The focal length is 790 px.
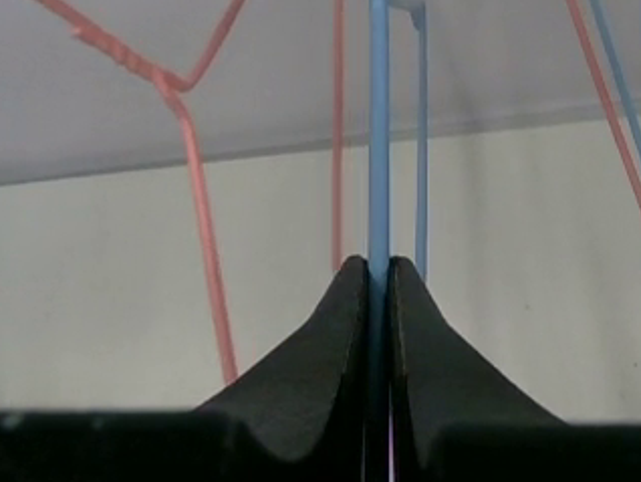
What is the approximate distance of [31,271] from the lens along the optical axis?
2.481 feet

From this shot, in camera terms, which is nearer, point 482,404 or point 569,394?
point 482,404

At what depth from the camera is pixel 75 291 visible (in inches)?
28.80

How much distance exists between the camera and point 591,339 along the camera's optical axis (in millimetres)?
579

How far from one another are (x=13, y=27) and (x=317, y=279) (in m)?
0.316

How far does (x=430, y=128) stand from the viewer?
71.4cm

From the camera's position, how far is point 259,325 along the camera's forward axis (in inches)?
26.09

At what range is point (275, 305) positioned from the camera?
66.8cm

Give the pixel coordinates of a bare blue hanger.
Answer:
(375, 53)

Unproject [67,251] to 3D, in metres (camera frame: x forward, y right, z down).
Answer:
(0.757, -0.233, 0.008)

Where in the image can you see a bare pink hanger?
(190, 154)

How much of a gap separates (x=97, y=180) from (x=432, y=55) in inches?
14.06

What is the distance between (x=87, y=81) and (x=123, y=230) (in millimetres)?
143

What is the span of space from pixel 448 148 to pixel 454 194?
0.050 m

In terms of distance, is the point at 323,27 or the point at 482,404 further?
the point at 323,27

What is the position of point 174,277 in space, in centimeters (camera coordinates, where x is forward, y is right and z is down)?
(71.0, -12.6, 3.1)

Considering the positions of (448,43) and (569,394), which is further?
(448,43)

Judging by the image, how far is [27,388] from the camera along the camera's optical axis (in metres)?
0.694

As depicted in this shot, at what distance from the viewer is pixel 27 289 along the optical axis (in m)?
0.747
